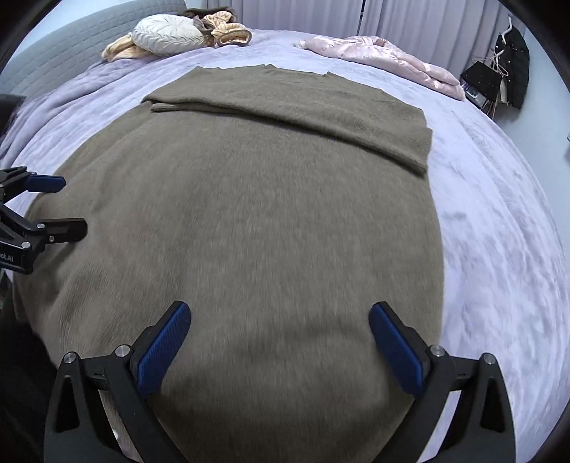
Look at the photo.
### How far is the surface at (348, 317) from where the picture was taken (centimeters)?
9.9 cm

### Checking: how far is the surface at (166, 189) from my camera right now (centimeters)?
13.6 cm

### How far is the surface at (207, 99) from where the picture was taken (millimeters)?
201 mm

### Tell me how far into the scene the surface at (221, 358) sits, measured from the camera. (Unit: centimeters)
8.7 cm

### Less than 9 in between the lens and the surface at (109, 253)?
Yes

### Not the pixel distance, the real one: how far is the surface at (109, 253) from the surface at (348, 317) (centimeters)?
14.4 cm

